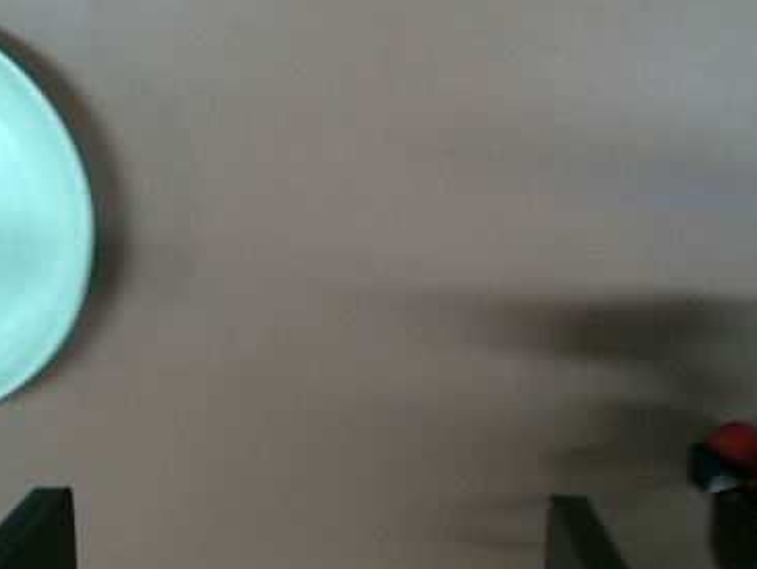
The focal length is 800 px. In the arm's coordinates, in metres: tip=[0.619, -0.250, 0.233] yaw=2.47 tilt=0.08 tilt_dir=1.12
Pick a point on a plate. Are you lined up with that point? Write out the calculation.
Plate: pixel (7, 197)
Where the gripper would land: (332, 284)
Error right in the image: about -0.155 m
Error up in the image: about 0.047 m
Image right, in the arm's axes = (cos(yaw), sin(yaw)) = (cos(2.47), sin(2.47)) = (-0.783, 0.622)
Image up, in the arm's axes = (-sin(yaw), cos(yaw)) = (-0.622, -0.783)
Move = error right * image right + error up * image up = -0.155 * (-0.783, 0.622) + 0.047 * (-0.622, -0.783) = (0.092, -0.133) m
Target = tip + move = (0.619, -0.250) + (0.092, -0.133) = (0.711, -0.383) m
Distance to move = sqrt(0.092^2 + (-0.133)^2) = 0.162 m
Lined up (within 0.02 m)? 0.162 >= 0.02, so no
